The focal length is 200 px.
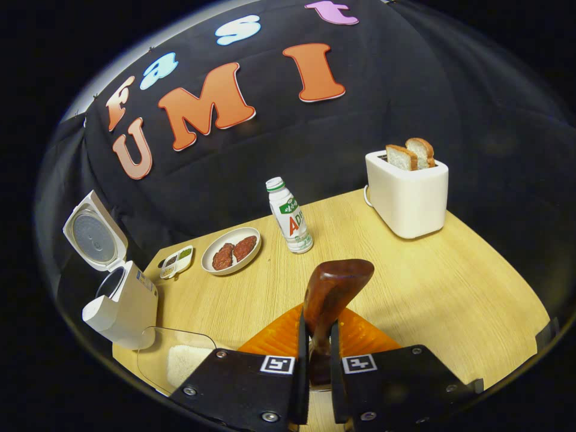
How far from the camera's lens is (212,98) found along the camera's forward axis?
1.707ft

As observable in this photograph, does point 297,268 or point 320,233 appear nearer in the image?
point 297,268

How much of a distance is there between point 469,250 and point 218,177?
810mm

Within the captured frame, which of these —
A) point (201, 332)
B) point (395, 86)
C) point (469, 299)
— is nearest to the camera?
point (469, 299)

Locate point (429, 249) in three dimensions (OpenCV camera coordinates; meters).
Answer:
(0.273, 0.075, 0.293)

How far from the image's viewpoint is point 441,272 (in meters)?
0.24

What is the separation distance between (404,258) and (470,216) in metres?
0.62

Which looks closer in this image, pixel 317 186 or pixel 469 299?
pixel 469 299

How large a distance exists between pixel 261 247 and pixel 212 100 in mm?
598

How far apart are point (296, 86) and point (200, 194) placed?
23.45 inches

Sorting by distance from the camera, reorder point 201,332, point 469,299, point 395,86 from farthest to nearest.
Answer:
1. point 395,86
2. point 201,332
3. point 469,299

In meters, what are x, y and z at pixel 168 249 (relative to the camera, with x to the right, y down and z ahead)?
(-0.597, 0.180, 0.797)

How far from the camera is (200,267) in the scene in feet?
1.82

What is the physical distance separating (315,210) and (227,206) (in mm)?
380

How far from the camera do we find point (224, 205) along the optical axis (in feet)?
2.53

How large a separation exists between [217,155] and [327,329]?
707 millimetres

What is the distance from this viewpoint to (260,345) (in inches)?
3.15

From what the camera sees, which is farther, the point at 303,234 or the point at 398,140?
the point at 398,140

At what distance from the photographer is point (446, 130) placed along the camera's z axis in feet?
1.56

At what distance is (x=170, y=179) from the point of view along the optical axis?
27.97 inches

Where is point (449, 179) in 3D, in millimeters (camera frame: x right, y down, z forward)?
(653, -181, 565)

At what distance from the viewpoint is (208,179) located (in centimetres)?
70.7

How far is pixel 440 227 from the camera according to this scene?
1.012 feet
